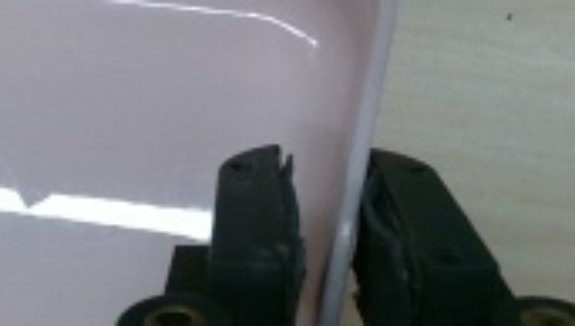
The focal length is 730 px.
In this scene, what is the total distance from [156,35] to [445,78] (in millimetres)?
99

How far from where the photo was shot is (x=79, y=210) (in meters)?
0.125

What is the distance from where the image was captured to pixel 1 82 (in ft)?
0.449

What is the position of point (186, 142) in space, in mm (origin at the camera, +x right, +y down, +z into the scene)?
(-17, -3, 124)

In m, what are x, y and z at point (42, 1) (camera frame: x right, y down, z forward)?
(-0.047, -0.031, 0.139)

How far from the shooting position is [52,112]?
0.435 feet

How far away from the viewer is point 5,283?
12.4 cm

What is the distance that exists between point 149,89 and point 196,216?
26 millimetres

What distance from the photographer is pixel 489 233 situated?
0.195 meters

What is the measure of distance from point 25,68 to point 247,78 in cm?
4.4

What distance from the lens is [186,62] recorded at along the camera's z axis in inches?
5.08

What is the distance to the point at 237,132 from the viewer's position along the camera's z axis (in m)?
0.123

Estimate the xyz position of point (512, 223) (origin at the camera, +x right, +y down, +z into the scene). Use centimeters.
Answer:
(5.9, 1.6, 19.5)

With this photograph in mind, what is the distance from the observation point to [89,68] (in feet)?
0.436

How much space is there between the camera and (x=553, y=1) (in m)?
0.205
